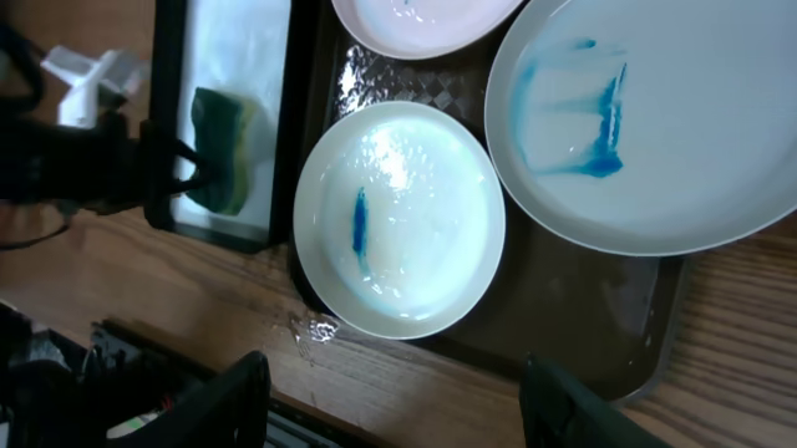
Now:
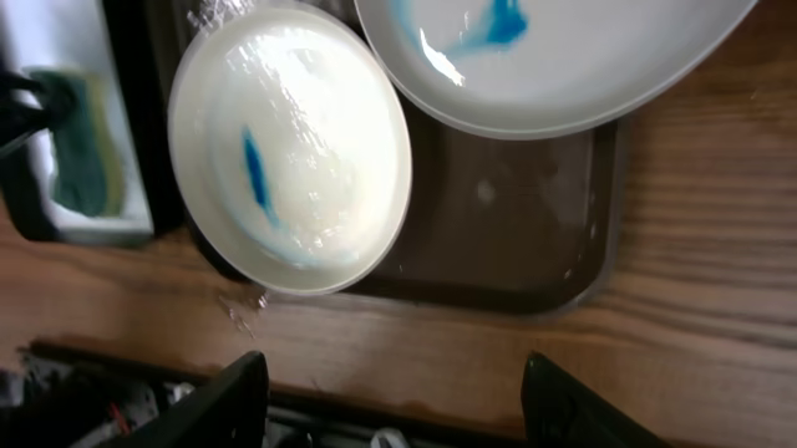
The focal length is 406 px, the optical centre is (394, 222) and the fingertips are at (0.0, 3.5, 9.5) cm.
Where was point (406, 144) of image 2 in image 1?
[502, 232]
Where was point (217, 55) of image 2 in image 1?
[358, 128]
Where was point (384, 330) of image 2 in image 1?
[437, 386]
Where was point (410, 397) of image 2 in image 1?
out of view
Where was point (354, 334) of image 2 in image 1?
[408, 383]
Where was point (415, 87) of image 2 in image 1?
[516, 191]
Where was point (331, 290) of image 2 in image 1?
[401, 339]
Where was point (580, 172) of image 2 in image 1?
[645, 289]
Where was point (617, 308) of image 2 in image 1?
[656, 415]
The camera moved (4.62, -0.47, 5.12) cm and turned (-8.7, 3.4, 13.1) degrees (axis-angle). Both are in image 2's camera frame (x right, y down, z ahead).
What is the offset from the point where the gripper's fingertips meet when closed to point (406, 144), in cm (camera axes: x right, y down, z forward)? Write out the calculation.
Match in image 1: (502, 232)
Lens distortion: small
Without the rotation = (502, 232) rotated by (8.7, -3.4, -13.1) degrees = (470, 149)
Parallax in x = 470 - 406 = 64 px
Pixels from centre = 470 - 394 = 76 px
Depth = (focal length × move right - pixels from centre × move ahead) / parallax = (406 × 4.62 - 76 × 5.12) / 64 = (1875.72 - 389.12) / 64 = 1486.6 / 64 = 23.2 cm
Right of the camera = (x - centre x) × depth / focal length = (406 - 394) × 23.2 / 406 = 0.7 cm
Down from the camera = (y - centre y) × depth / focal length = (144 - 222) × 23.2 / 406 = -4.5 cm
Offset = (right, down, depth) - fingertips = (0.7, -4.5, 23.2) - (0.0, 3.5, 9.5) = (0.7, -8.0, 13.7) cm
Between the fingers? no
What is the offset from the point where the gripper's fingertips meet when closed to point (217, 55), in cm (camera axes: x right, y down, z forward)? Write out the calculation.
Match in image 1: (358, 128)
Lens distortion: small
Without the rotation = (358, 128) rotated by (8.7, -3.4, -13.1) degrees = (303, 74)
Parallax in x = 303 - 217 = 86 px
Pixels from centre = 303 - 394 = -91 px
Depth = (focal length × move right - pixels from centre × move ahead) / parallax = (406 × 4.62 - (-91) × 5.12) / 86 = (1875.72 - (-465.92)) / 86 = 2341.64 / 86 = 27.2 cm
Right of the camera ≈ -12.1 cm
Down from the camera ≈ -11.4 cm
Offset = (right, down, depth) - fingertips = (-12.1, -11.4, 27.2) - (0.0, 3.5, 9.5) = (-12.1, -14.9, 17.7) cm
Between the fingers? no
